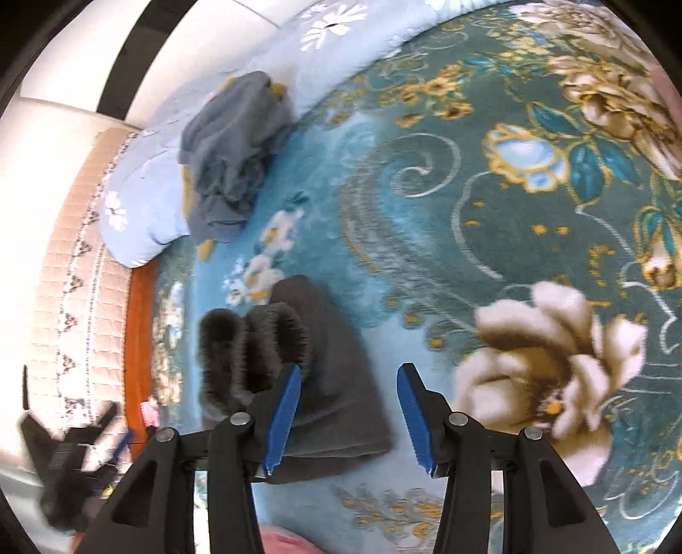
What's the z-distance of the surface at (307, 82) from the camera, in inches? 13.6 inches
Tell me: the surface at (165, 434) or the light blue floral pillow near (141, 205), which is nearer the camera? The surface at (165, 434)
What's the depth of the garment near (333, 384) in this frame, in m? 0.213 metres
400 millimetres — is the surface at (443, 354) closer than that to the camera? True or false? True
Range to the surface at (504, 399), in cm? 15.5 centimetres
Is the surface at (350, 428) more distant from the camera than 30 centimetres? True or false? False
